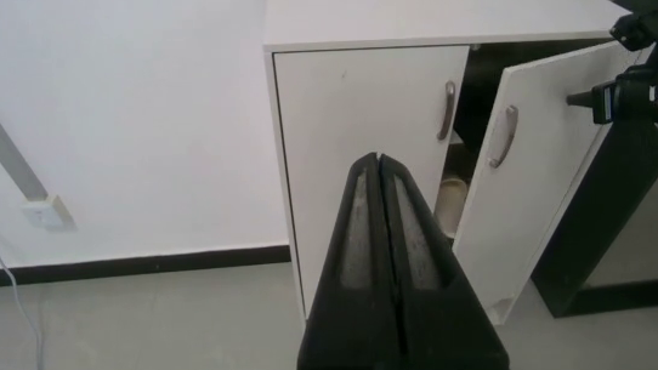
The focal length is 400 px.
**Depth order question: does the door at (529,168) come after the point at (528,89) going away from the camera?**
Yes.

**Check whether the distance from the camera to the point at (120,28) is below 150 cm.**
Yes.

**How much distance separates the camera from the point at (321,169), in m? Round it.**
Roughly 0.57 m.

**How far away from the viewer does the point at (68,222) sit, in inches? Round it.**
About 39 in from the camera.

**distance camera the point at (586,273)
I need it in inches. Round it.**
Somewhere near 34 in.

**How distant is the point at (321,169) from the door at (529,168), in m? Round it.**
Estimated: 0.31 m.

